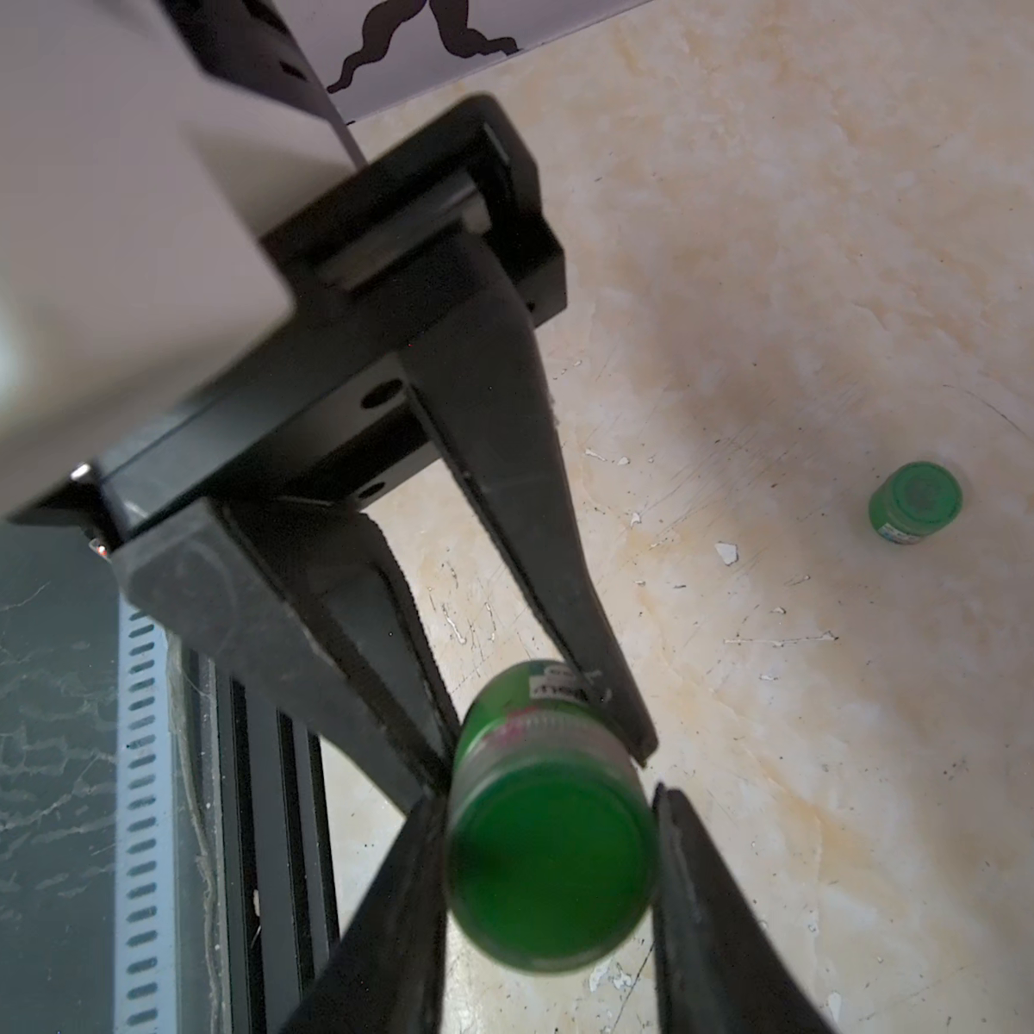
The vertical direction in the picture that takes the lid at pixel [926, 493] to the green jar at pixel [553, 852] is down.
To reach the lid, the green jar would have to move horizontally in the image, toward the right.
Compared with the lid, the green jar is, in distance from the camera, closer.
